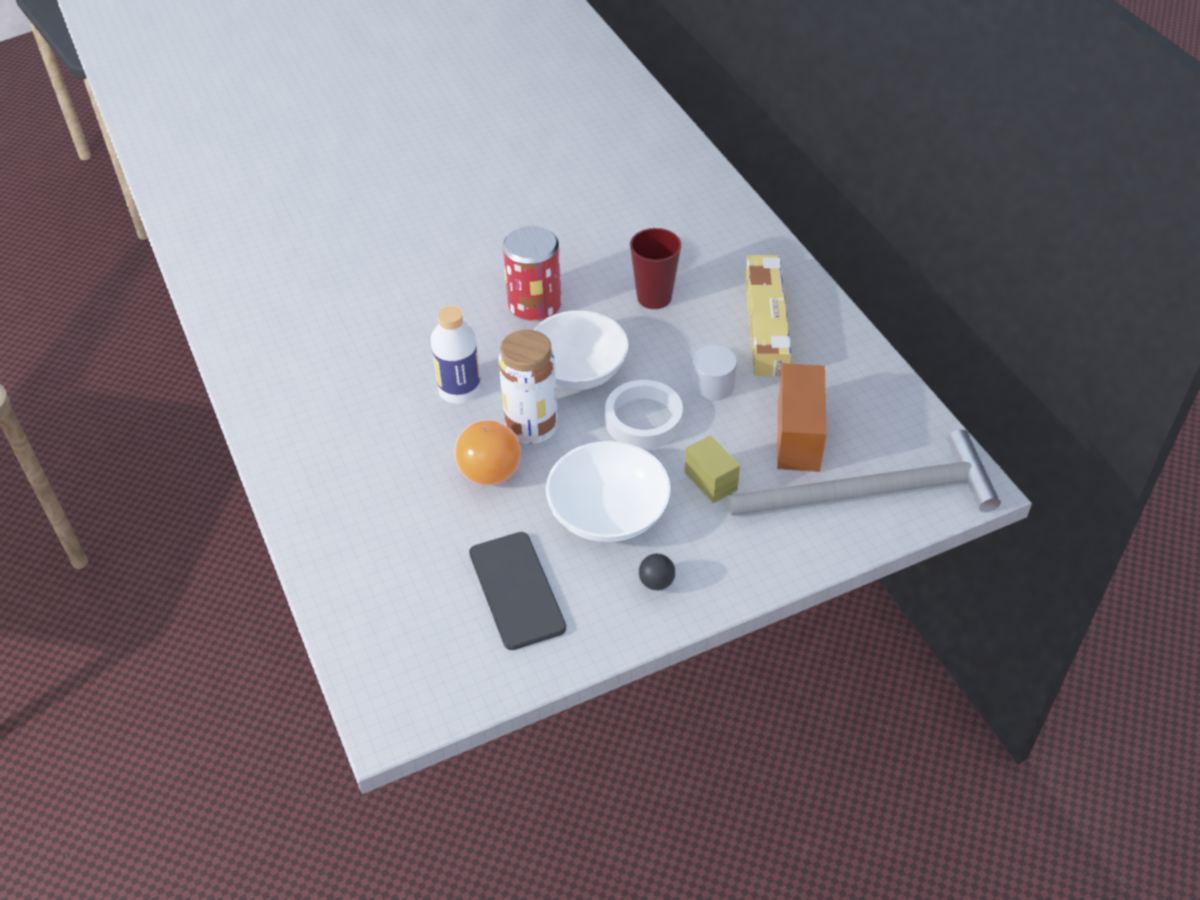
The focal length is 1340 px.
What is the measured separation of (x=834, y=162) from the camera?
6.915 feet

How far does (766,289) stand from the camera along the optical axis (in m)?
1.783

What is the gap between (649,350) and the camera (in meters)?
1.769

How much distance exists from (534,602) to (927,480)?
49.0 cm

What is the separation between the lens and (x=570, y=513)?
5.177ft

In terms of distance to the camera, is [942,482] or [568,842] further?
[568,842]

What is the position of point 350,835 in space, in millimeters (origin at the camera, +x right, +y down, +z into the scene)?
(-400, 617, 2144)

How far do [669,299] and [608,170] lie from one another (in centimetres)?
31.2

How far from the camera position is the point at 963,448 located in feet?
5.298

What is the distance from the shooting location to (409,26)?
7.550 feet

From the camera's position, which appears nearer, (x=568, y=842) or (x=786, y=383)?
(x=786, y=383)

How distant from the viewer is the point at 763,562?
1.538 meters

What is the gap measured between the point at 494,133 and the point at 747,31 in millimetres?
476

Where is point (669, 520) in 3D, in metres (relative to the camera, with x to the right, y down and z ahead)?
(0.082, 0.083, 1.580)

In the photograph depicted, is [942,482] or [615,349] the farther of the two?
[615,349]

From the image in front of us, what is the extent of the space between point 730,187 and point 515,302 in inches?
16.45

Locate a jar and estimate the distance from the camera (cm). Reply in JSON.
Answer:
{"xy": [529, 385], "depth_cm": 157.8}

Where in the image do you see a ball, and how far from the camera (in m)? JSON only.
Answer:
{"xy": [657, 571], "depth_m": 1.484}

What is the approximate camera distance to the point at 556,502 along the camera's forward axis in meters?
1.572
